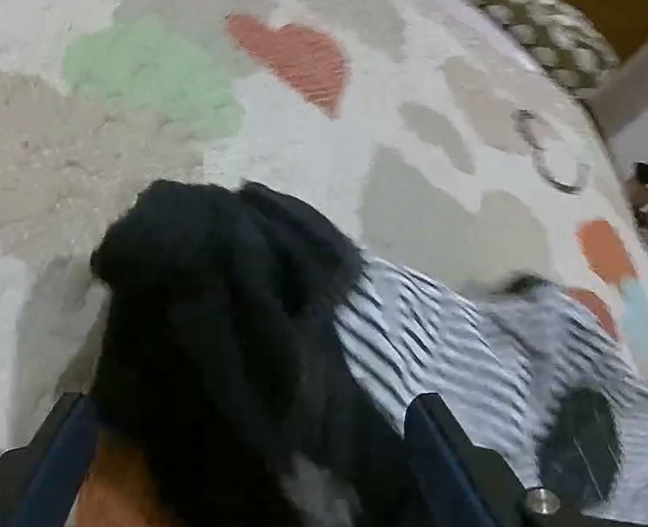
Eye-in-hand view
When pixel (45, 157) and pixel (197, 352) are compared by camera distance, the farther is pixel (45, 157).
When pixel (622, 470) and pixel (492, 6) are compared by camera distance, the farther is pixel (492, 6).
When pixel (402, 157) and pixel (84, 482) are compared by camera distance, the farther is pixel (402, 157).
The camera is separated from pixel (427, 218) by 29.4 cm.
